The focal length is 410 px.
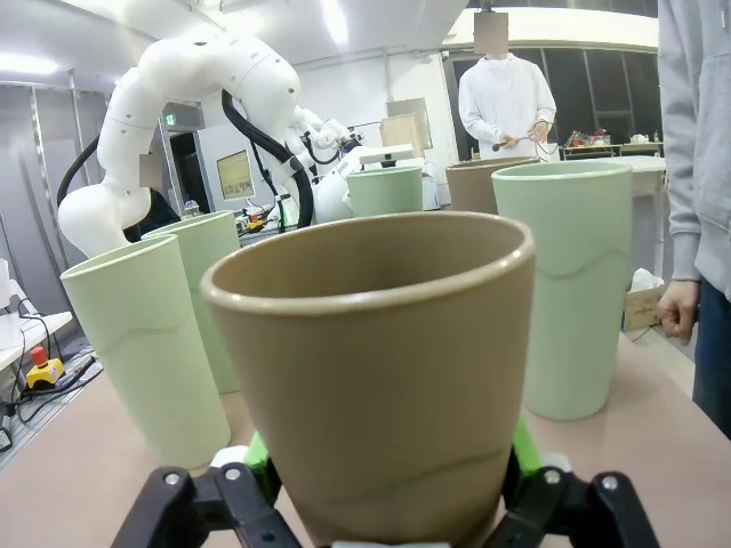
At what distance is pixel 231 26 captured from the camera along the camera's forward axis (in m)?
3.328

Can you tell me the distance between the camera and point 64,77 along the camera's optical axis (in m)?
2.965

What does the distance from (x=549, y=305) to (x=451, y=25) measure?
17.550ft

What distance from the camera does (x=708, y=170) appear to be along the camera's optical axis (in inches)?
13.36

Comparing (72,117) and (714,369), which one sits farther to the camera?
(72,117)

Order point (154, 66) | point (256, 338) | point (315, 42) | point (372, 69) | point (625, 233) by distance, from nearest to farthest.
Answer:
1. point (256, 338)
2. point (625, 233)
3. point (154, 66)
4. point (315, 42)
5. point (372, 69)

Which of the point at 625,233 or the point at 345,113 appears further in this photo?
the point at 345,113

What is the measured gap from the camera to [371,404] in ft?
0.214

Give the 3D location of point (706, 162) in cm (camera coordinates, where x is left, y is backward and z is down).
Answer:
(-39.7, -34.4, -14.7)

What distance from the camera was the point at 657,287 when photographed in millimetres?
1781

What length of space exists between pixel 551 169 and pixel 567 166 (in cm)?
1.2

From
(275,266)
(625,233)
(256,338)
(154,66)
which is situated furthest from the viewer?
(154,66)

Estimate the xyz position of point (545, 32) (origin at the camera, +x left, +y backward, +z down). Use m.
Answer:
(-2.489, -4.533, -3.549)

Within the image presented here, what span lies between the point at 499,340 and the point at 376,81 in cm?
593.6

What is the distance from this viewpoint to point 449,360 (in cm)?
6.4

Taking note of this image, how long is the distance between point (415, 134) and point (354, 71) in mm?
3670

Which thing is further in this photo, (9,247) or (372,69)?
(372,69)

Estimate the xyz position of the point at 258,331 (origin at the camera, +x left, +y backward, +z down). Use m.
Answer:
(0.017, -0.064, 0.007)

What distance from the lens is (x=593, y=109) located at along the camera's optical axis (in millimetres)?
5231

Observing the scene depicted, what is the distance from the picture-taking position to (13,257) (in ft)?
8.063

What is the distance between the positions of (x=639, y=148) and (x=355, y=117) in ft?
14.970

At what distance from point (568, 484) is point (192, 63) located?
0.780m

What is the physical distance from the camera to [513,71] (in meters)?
1.811
